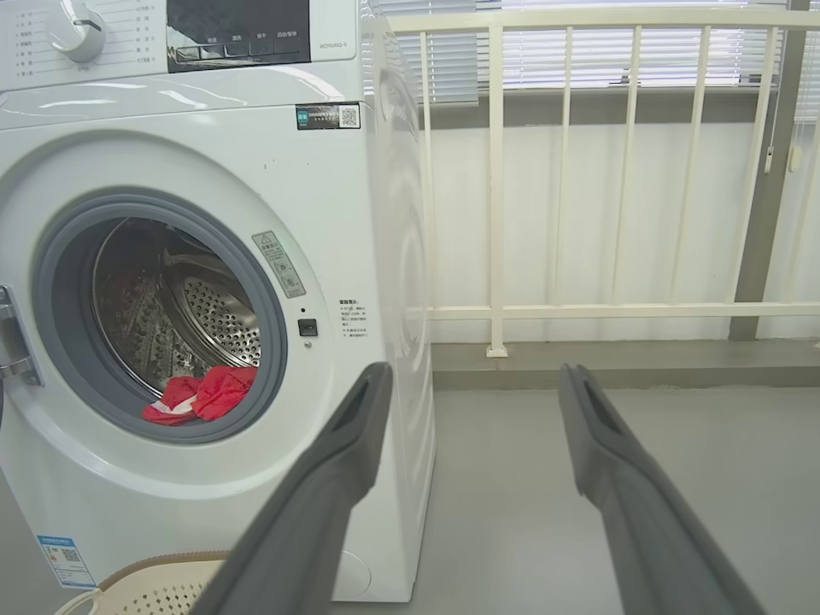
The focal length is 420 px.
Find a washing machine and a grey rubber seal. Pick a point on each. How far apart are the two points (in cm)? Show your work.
Washing machine: at (167, 152), depth: about 45.1 cm
Grey rubber seal: at (110, 391), depth: about 57.6 cm
Gap across the image: about 32.6 cm
Depth gap = 57.6 - 45.1 = 12.5 cm
Distance = sqrt(gap across the image^2 + depth gap^2) = sqrt(32.6^2 + 12.5^2) = 34.9 cm
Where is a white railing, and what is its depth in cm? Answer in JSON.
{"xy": [490, 22], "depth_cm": 116.8}
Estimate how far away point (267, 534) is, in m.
0.063
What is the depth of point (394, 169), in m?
0.542
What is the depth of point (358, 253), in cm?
46.4
